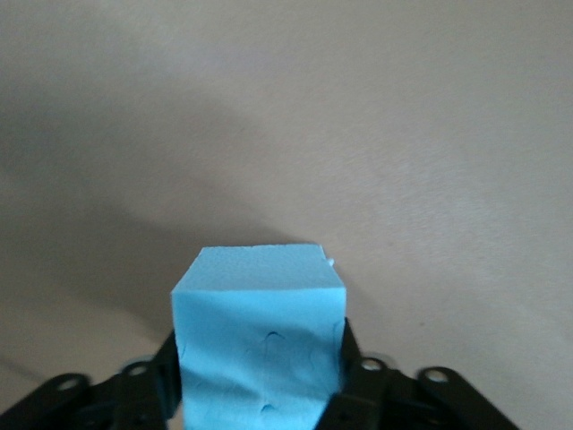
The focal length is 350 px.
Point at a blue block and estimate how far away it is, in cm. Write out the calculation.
Location: (260, 309)
Edge pixels: (175, 337), (341, 337)
Span in pixels = 341 - 175 = 166 px
Physical span ≈ 5.8 cm
Depth = focal length · physical span / span in pixels = 350 · 5.8 / 166 = 12.2 cm
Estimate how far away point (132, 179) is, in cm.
16.3
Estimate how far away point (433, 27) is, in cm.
16.0
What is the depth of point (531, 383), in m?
0.189
